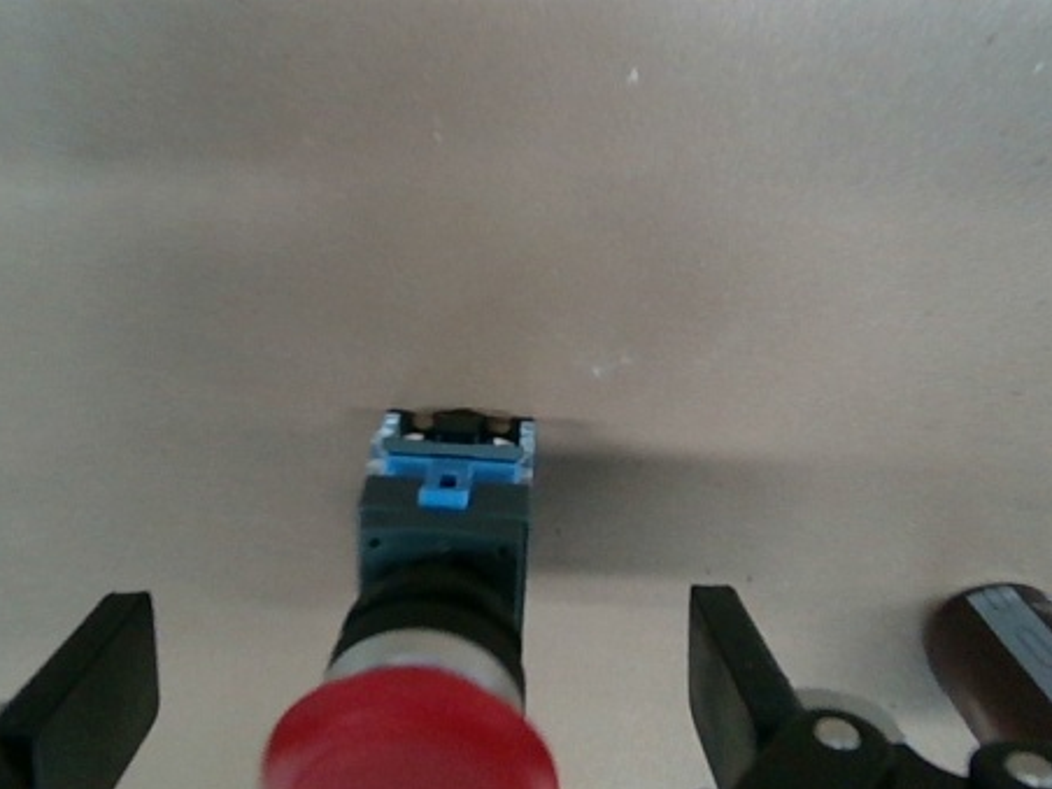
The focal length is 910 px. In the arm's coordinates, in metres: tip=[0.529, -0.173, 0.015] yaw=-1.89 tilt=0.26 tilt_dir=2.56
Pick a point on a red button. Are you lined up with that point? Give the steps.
Red button: pixel (401, 741)
Going straight down, the gripper lands at: (442, 527)
Gap right in the image: about 0.004 m
Gap up in the image: about 0.024 m, ignoring height (the point only appears below the landing spot because of the viewpoint)
Image right, in the arm's axes = (cos(yaw), sin(yaw)) = (cos(-1.89), sin(-1.89)) = (-0.314, -0.949)
Image up, in the arm's axes = (-sin(yaw), cos(yaw)) = (0.949, -0.314)
Move = gap right * image right + gap up * image up = 0.004 * (-0.314, -0.949) + 0.024 * (0.949, -0.314) = (0.022, -0.011) m
Goal = tip + move = (0.529, -0.173) + (0.022, -0.011) = (0.551, -0.184) m
Length of the move = sqrt(0.022^2 + (-0.011)^2) = 0.025 m
Lined up (within 0.02 m)? 0.025 >= 0.02, so no
